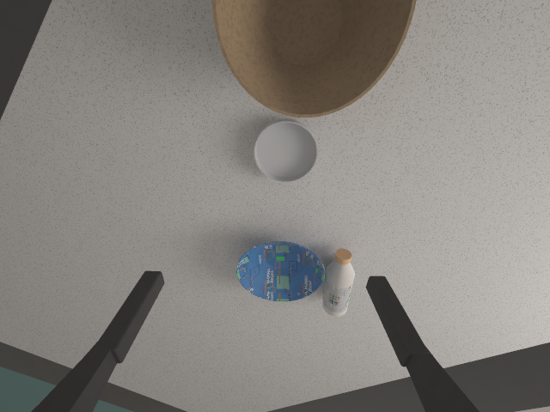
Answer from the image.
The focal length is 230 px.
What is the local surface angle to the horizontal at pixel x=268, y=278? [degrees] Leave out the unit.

41

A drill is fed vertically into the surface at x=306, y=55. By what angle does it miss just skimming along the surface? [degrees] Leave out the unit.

90

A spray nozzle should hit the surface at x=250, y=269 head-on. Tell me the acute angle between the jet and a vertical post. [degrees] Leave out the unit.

43

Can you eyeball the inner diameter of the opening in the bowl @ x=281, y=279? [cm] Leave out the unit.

17

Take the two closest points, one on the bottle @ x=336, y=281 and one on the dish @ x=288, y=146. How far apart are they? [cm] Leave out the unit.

17

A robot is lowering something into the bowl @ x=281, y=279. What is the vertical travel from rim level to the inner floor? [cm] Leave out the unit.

5

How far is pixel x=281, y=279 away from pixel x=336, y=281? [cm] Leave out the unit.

12

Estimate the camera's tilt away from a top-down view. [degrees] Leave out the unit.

34

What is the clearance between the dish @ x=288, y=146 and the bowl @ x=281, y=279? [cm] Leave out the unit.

10

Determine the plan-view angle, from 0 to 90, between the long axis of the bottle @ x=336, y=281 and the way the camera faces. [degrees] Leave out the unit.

6

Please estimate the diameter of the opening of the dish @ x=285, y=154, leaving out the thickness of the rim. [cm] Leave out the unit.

9

